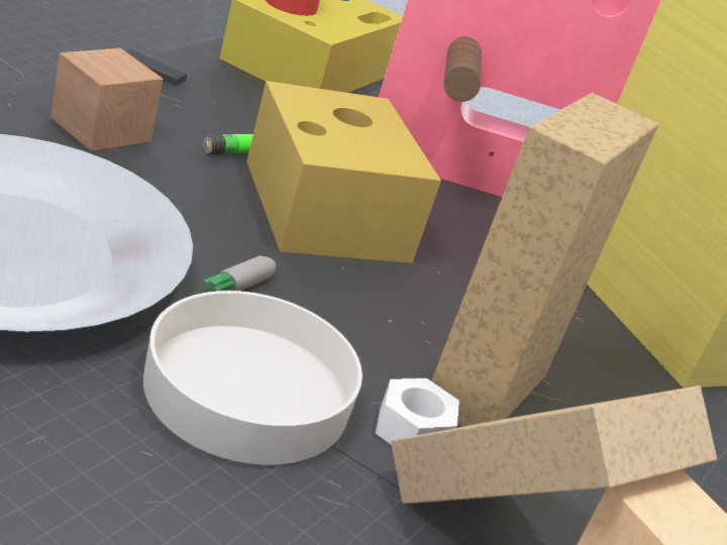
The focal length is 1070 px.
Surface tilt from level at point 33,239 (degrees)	0
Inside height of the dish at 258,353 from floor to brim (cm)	2.3
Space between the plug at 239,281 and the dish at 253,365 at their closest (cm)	2.4
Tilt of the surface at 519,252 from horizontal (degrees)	90
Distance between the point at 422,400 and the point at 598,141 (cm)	16.7
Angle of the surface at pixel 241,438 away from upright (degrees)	2
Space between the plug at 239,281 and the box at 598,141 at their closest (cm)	12.6
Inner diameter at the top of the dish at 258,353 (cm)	10.7
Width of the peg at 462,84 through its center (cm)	2.6
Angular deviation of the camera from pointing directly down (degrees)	60
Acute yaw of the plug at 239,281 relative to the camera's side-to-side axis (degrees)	53
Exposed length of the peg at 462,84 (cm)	7.0
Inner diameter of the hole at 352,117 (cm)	2.9
